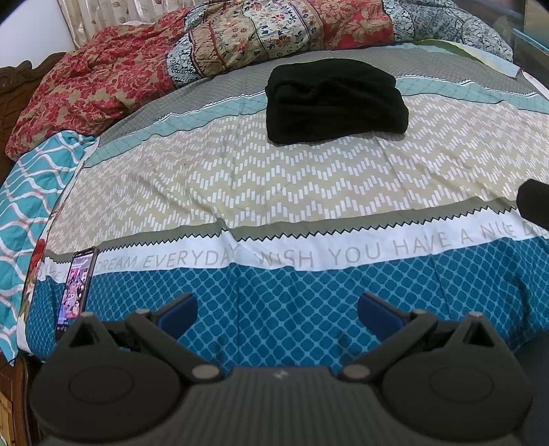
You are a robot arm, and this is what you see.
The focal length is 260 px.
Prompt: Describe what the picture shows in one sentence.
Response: A folded black cloth item lies on a bed with a patterned, striped sheet, with a phone at the left edge, bunched patterned fabric at the back and black gripper parts in the foreground.

Prompt: Estimate depth: the phone @ x=77, y=292. Answer in mm.
Response: 293 millimetres

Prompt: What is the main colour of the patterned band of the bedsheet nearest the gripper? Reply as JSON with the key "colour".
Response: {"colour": "blue"}

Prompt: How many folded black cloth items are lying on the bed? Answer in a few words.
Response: Just one

